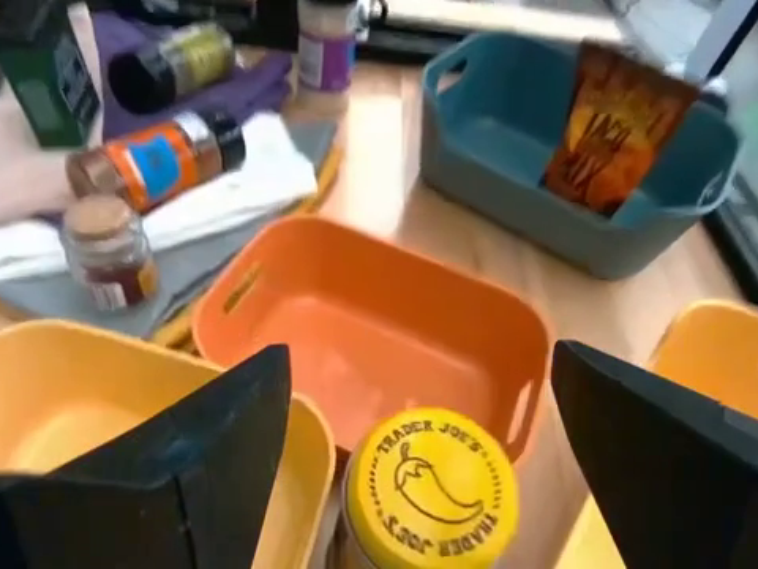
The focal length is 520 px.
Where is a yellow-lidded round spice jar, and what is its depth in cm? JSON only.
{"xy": [433, 484], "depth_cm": 14.6}
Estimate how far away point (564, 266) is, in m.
0.364
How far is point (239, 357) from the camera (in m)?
0.273
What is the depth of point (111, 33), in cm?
43.9
